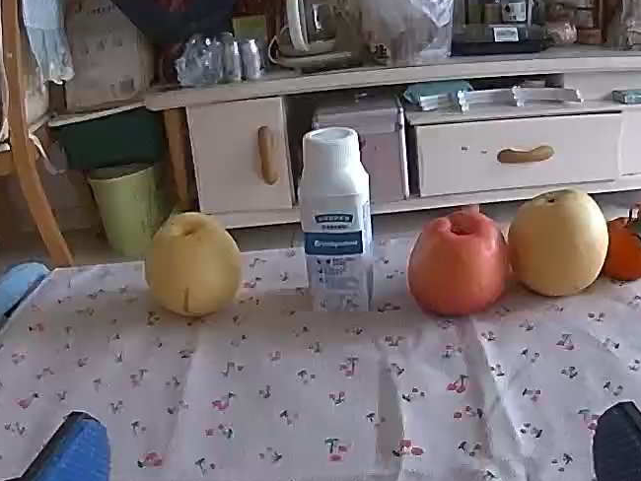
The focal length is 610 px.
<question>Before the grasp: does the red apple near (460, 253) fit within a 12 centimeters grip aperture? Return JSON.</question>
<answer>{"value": true}</answer>
